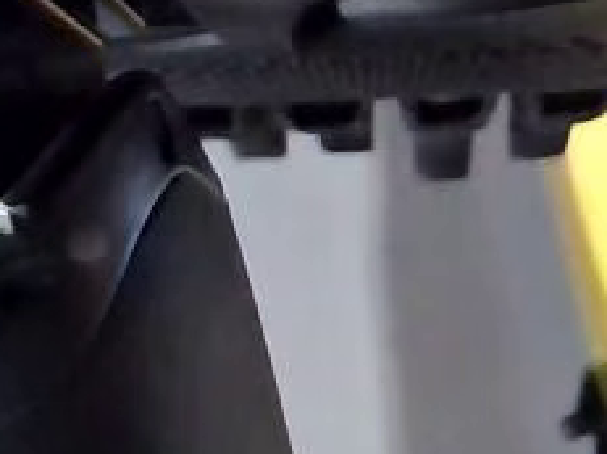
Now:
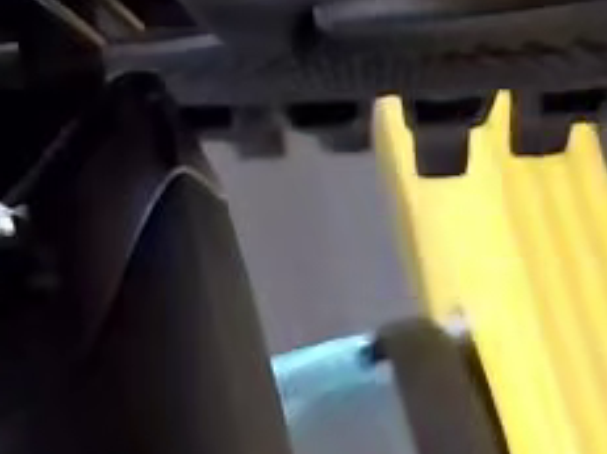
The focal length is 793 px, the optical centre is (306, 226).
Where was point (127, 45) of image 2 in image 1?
on the gripper
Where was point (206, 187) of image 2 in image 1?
on the gripper
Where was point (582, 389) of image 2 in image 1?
out of view
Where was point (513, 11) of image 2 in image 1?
on the gripper
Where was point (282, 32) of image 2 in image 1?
on the gripper
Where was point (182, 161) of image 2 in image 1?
on the gripper
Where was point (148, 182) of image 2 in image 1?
on the gripper
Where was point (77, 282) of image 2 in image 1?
on the gripper
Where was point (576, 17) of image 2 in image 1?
on the gripper
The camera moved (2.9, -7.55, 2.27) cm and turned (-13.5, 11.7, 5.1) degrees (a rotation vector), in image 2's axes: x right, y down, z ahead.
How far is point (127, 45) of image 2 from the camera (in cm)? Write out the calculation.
Same point in image 1: it moves with the camera, so can't triangulate
Estimated depth ≈ 8.0 cm
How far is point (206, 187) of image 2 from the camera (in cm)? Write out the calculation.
Same point in image 1: it moves with the camera, so can't triangulate
Estimated depth ≈ 7.8 cm
